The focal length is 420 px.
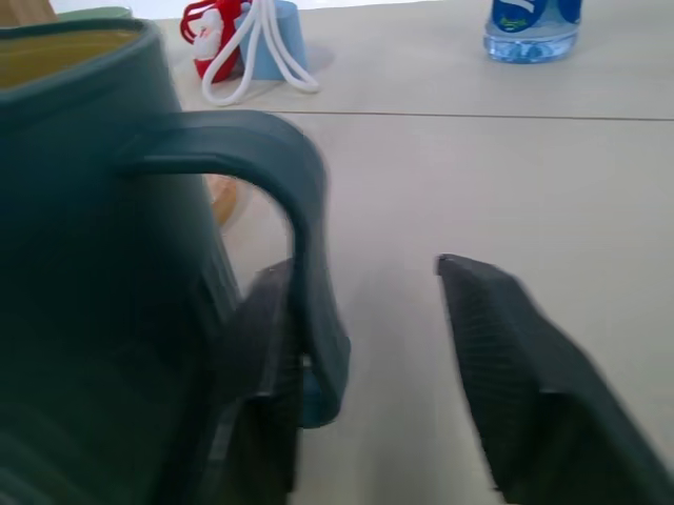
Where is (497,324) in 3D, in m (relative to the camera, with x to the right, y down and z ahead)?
(0.027, 0.012, 0.067)

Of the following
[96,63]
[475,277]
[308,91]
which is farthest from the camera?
[308,91]

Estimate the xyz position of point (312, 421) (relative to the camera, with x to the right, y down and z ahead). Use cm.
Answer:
(-0.4, 3.8, 9.4)

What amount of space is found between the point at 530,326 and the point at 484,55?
1.127 feet

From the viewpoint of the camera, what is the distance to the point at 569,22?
291 mm

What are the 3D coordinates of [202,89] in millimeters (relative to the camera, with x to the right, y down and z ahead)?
(-107, -134, 343)

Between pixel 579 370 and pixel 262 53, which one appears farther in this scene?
pixel 262 53

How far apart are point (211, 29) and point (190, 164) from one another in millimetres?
328

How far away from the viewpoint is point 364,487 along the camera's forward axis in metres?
0.090

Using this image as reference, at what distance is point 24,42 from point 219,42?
0.271 metres

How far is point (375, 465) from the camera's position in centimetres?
9.2

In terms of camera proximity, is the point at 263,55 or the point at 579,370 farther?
the point at 263,55

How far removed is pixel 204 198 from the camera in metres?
0.087

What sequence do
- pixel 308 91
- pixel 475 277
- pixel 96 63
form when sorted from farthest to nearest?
pixel 308 91 → pixel 475 277 → pixel 96 63

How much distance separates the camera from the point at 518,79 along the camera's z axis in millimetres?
300

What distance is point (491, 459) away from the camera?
0.070 metres

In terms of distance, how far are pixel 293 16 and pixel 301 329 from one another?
311 mm

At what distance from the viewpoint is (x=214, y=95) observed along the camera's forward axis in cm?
34.2

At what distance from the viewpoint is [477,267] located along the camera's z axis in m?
0.084

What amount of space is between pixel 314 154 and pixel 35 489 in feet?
0.256

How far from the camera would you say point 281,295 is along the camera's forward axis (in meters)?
0.074
